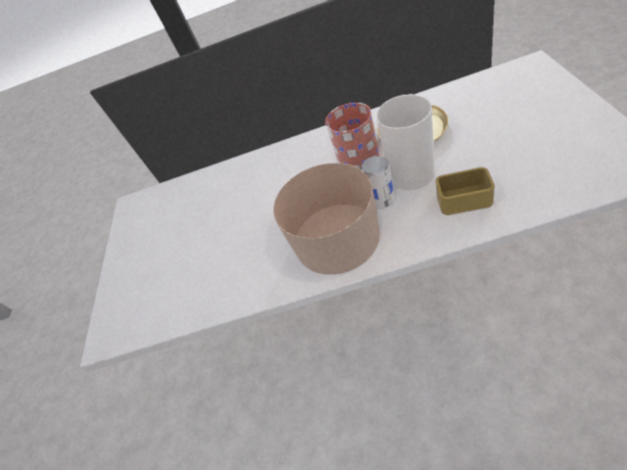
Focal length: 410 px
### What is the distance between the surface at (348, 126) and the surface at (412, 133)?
248 mm

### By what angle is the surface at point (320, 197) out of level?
87°

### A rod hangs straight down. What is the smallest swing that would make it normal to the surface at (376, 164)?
0°

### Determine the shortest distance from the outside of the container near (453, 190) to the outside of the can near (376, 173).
101 mm

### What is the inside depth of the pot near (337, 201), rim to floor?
138 mm

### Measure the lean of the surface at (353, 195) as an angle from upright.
3°

